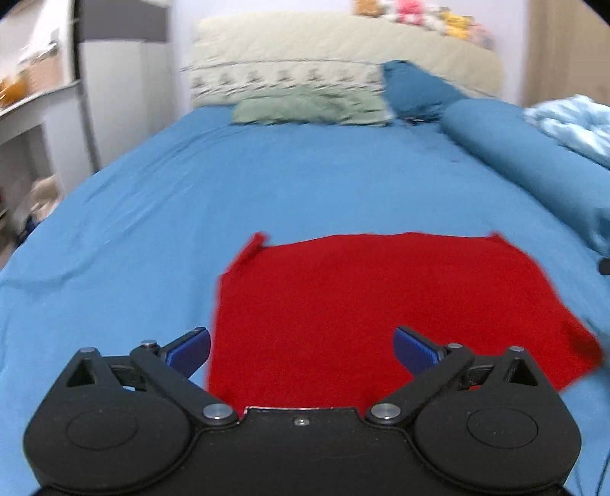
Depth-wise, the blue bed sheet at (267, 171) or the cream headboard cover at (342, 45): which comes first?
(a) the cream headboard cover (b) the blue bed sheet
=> b
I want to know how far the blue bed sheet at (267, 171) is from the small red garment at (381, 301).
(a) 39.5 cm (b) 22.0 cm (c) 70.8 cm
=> a
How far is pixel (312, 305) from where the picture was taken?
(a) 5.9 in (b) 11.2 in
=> b
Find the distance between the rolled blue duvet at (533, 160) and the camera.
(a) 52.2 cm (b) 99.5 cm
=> a
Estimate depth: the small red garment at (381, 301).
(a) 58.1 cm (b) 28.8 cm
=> b
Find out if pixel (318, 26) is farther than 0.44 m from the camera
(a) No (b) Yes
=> b
